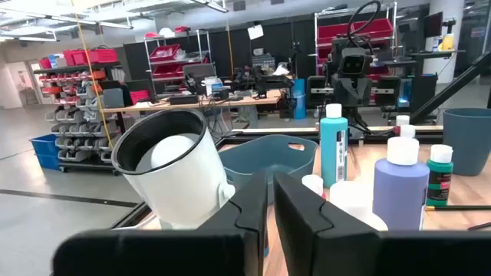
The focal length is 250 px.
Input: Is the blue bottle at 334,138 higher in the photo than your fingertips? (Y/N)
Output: Y
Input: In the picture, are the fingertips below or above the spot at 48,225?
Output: above
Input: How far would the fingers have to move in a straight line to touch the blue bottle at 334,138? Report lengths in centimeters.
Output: 38 centimeters
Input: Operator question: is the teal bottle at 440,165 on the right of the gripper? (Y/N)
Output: Y
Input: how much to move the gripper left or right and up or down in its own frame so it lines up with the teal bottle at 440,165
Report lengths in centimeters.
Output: 29 centimeters right, 11 centimeters down
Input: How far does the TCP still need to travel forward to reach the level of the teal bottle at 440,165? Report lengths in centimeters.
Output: 25 centimeters
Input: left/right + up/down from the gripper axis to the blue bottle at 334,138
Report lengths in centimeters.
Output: 15 centimeters right, 10 centimeters down
